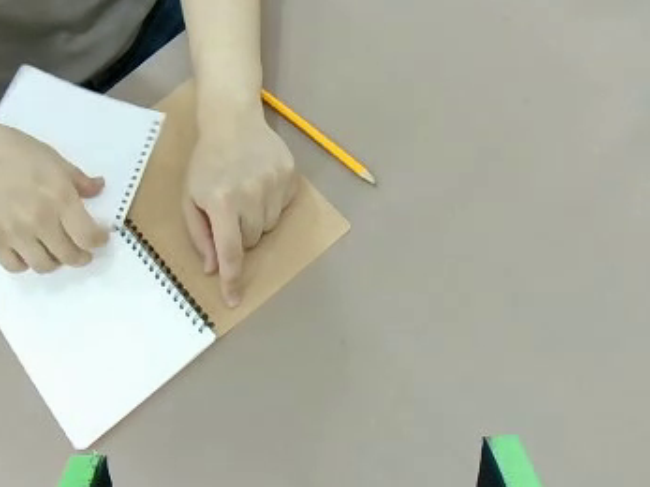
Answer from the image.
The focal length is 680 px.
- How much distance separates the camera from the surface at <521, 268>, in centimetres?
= 51.3
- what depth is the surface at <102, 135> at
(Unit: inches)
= 21.1
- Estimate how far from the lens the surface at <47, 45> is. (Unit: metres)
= 0.696
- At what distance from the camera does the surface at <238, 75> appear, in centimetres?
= 53.7
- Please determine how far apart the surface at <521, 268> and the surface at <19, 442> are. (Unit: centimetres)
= 42.4
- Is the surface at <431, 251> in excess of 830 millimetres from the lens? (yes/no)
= no
